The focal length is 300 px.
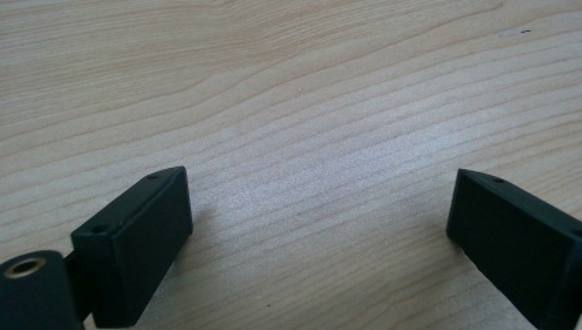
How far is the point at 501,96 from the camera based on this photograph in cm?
13.1

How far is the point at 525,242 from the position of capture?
6.5 centimetres

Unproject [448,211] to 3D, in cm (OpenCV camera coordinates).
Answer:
(5.8, 1.7, 10.9)

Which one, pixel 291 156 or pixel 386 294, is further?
pixel 291 156

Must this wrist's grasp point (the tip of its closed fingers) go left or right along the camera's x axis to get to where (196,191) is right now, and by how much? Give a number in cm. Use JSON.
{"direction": "left", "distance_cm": 4.5}

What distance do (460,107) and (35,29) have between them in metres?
0.21

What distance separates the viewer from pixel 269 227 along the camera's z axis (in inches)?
4.16

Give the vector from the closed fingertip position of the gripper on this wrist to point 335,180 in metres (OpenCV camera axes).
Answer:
(0.007, -0.002, 0.000)

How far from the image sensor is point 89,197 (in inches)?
4.33

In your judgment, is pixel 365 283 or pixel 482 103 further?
pixel 482 103

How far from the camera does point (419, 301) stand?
0.10m

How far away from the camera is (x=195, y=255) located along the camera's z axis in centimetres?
10.1

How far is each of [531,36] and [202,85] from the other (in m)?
0.16

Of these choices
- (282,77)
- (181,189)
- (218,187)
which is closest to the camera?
(181,189)

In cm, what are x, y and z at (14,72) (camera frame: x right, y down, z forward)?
(-12.6, -4.2, 13.5)

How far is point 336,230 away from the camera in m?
0.10

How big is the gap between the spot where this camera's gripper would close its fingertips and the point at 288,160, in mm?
15

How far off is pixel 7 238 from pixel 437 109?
17.1 centimetres

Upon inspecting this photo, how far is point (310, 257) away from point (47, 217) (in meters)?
0.10

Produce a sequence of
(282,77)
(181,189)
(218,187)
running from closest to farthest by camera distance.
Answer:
(181,189) → (218,187) → (282,77)

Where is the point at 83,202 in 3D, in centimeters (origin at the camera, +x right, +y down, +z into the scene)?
(-7.7, 1.4, 10.9)

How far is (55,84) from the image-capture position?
0.434 ft

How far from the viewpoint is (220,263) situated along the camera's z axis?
100 mm

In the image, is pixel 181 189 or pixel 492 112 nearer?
pixel 181 189

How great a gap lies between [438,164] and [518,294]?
0.06 m

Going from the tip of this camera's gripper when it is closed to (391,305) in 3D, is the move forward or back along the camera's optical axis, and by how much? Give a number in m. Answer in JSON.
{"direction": "back", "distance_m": 0.018}
